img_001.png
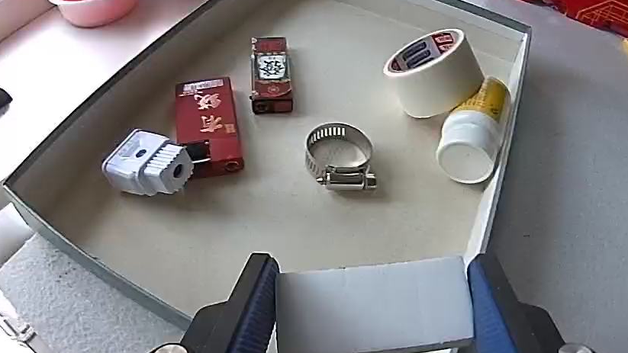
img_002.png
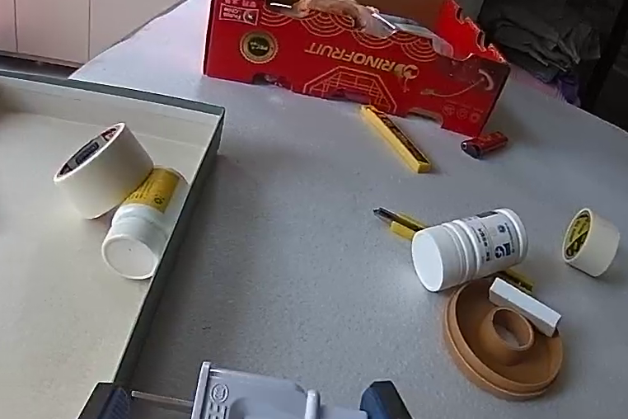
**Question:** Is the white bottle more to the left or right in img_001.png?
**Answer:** right

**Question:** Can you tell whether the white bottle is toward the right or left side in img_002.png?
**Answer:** left

